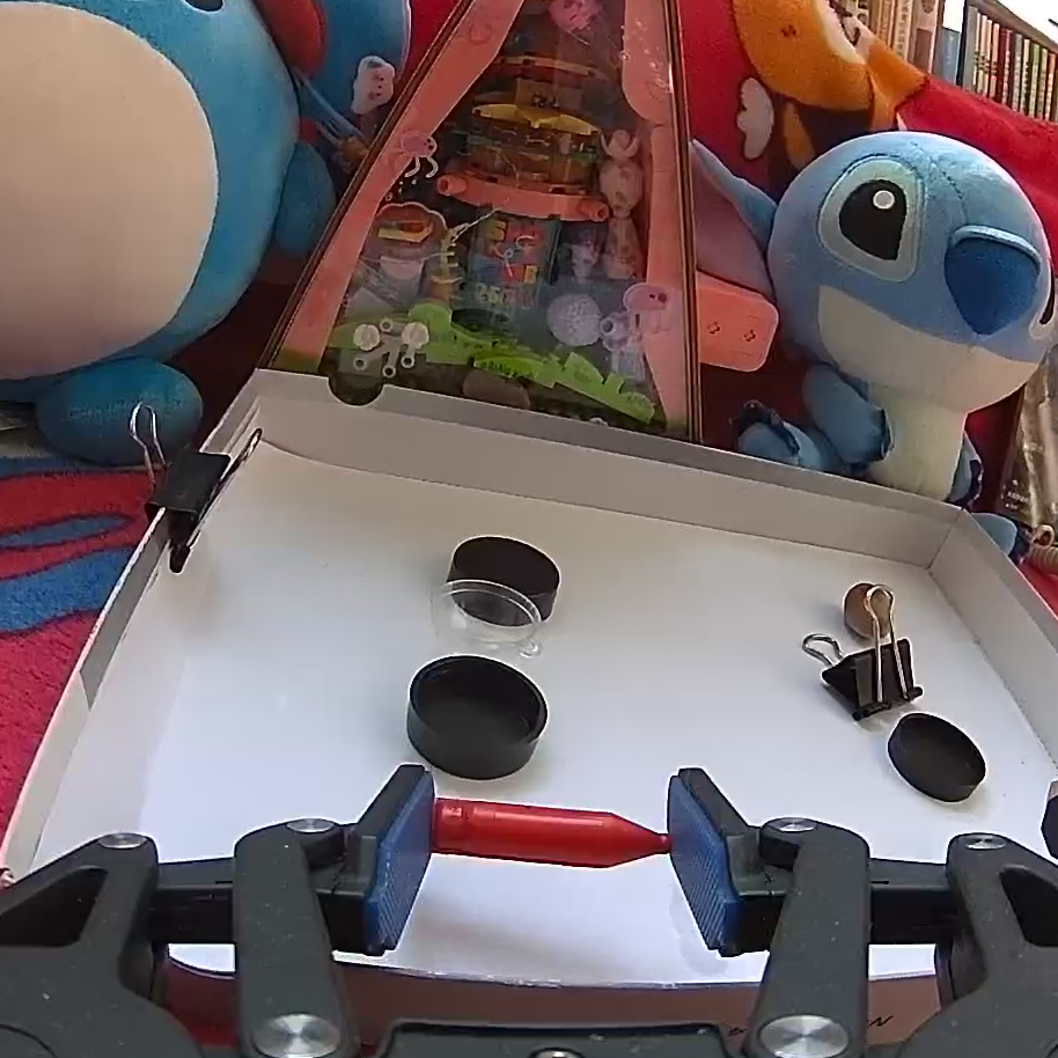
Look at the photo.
Query: Which way should a virtual pan shift the view, right or left, so that the white box tray at (236, 691) drifts toward the edge?
1. left 2. right
Result: 2
Query: From which side should air be blown at the black binder clip at (873, 681) to move it toward the photo's middle, right or left?
1. left 2. right
Result: 2
Query: Suppose this picture is shown in a mirrored, selfie-style preview. Does the black binder clip at (873, 681) appear on the right or left side of the black round cap at (475, 713)?
1. left 2. right
Result: 1
